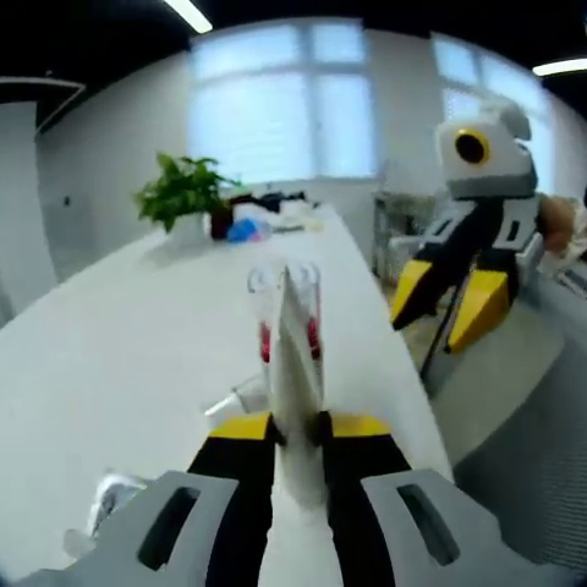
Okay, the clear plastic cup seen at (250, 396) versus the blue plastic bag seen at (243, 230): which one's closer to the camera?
clear plastic cup
